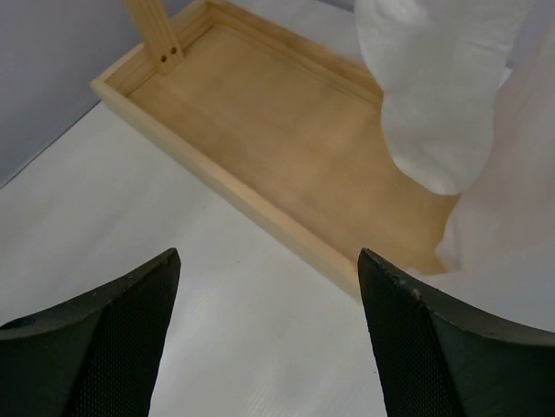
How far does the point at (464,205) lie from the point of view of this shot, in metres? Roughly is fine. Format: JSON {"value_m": 0.34}
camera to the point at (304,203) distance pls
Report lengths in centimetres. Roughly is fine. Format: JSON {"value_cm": 43}
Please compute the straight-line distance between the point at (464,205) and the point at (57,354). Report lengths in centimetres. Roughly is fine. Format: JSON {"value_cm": 35}
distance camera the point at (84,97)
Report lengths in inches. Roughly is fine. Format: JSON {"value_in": 24}
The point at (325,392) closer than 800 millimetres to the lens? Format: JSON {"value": true}
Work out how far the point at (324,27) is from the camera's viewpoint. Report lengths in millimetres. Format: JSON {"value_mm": 573}
